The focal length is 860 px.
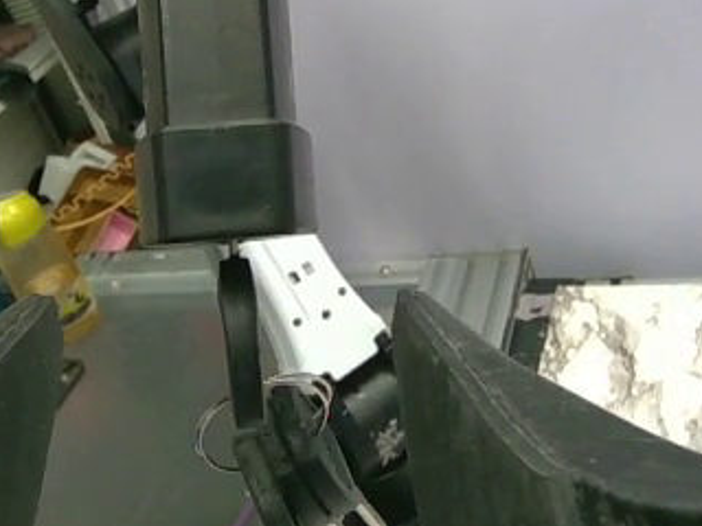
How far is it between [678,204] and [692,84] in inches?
4.40

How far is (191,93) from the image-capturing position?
0.404ft

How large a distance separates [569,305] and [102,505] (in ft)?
1.400

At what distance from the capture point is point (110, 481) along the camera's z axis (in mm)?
738

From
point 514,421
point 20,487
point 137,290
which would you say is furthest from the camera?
point 137,290

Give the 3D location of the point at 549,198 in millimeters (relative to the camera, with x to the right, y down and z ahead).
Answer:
(173, -58, 775)

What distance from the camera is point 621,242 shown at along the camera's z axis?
2.562 feet

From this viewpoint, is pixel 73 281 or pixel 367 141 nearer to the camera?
pixel 367 141

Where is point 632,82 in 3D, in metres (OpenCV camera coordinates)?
(0.218, -0.141, 0.683)

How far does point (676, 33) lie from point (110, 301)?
25.45 inches

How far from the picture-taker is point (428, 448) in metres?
0.113

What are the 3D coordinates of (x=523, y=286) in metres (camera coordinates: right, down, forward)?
(0.154, 0.019, 0.802)

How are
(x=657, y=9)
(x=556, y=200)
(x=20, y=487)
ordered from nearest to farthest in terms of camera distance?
(x=20, y=487) < (x=657, y=9) < (x=556, y=200)

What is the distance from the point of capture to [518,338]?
0.745m

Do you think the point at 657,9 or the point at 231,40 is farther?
the point at 657,9

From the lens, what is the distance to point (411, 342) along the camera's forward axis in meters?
0.125

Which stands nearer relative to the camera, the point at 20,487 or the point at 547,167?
the point at 20,487

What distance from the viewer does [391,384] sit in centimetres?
53.6

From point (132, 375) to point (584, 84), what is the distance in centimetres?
50.0

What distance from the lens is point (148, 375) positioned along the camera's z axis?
0.843 metres

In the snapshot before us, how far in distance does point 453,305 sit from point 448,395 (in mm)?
696

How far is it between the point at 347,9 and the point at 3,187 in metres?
2.293

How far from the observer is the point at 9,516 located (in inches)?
4.31
